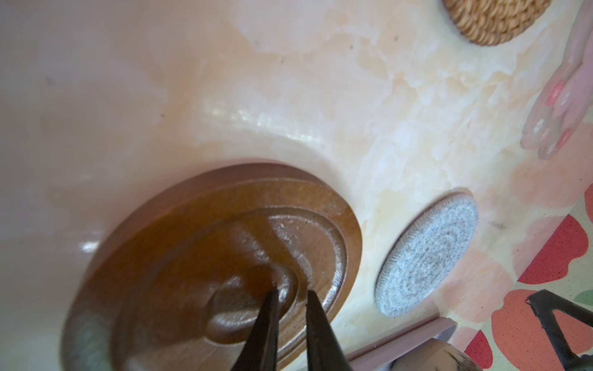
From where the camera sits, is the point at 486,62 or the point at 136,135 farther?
the point at 486,62

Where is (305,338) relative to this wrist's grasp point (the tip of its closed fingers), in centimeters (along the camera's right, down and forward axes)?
(0.8, 2.7, 1.6)

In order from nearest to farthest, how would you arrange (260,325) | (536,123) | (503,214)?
(260,325)
(536,123)
(503,214)

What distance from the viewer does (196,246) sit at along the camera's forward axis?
2.43 inches

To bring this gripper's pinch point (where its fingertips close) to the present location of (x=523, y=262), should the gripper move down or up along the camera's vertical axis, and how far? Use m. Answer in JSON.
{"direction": "down", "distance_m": 0.095}

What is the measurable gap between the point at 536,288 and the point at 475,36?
69.5 centimetres

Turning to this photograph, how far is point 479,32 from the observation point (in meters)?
0.09

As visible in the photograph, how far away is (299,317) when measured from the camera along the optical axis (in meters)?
0.10

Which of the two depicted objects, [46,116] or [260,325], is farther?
[260,325]

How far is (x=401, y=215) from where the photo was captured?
126 millimetres

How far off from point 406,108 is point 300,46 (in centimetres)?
5.7

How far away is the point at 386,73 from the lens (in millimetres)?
80

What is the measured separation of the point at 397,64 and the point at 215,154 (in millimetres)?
75

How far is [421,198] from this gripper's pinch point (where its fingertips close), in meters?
0.10

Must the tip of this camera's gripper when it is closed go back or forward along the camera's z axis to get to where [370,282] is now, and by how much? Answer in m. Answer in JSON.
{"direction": "forward", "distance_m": 0.050}

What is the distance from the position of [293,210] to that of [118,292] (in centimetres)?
5.3

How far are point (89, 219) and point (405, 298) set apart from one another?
0.656ft

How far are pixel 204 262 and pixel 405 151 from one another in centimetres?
10.0

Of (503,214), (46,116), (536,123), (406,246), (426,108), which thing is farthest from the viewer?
(503,214)

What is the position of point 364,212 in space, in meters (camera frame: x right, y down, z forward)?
(0.038, 0.015, 0.108)

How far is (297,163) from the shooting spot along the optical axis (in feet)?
0.25

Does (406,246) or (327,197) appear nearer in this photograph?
(327,197)

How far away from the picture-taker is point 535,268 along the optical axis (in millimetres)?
484

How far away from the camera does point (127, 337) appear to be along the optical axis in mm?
62

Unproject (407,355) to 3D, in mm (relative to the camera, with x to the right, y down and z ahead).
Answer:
(131, 184, 235)

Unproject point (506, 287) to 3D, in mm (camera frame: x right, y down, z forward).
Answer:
(455, 210, 438)

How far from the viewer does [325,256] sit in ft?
0.30
